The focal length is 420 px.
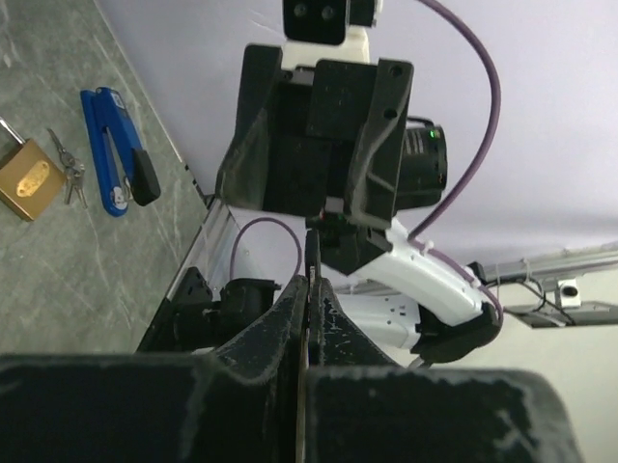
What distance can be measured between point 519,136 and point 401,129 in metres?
0.533

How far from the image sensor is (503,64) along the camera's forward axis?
60.6 cm

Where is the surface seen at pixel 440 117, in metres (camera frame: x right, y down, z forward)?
(0.213, -0.184, 0.661)

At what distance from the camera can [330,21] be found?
262mm

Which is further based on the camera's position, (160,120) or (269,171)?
(160,120)

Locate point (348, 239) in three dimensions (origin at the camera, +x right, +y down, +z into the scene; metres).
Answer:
(0.034, 0.007, 0.357)

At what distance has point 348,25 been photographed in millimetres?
267

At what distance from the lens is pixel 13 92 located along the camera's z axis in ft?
1.383

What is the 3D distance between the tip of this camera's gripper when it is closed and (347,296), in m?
0.425

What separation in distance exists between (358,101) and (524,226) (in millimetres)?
655

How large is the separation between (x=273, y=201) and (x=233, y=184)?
0.242 feet

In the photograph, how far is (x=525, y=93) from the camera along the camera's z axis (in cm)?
62.8

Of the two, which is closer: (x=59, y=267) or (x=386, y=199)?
(x=386, y=199)

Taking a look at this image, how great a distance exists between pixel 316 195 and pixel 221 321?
1.083ft

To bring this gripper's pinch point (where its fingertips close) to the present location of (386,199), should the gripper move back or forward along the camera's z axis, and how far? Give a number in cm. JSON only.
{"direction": "forward", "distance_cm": 8.3}

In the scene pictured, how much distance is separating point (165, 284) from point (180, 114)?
29.4 cm

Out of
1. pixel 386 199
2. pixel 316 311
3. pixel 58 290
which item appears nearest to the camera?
pixel 316 311

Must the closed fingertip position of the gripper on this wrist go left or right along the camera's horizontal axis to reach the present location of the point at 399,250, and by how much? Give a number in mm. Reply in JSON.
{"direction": "right", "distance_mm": 92}

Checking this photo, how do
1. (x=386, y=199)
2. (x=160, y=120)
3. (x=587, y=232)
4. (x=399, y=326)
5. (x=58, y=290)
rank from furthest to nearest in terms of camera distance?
(x=587, y=232) > (x=160, y=120) > (x=399, y=326) > (x=58, y=290) > (x=386, y=199)

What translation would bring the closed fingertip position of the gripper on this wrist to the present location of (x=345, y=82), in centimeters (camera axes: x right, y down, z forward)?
(2.0, -10.7, 9.8)

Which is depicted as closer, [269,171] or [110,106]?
[269,171]

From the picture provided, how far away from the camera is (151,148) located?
0.624 meters

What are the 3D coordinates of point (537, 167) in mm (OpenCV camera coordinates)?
(395, -111, 698)

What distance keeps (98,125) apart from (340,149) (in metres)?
0.382

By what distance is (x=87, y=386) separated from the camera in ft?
0.112

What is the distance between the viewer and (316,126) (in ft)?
0.814

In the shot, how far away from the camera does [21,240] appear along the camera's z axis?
1.306 feet
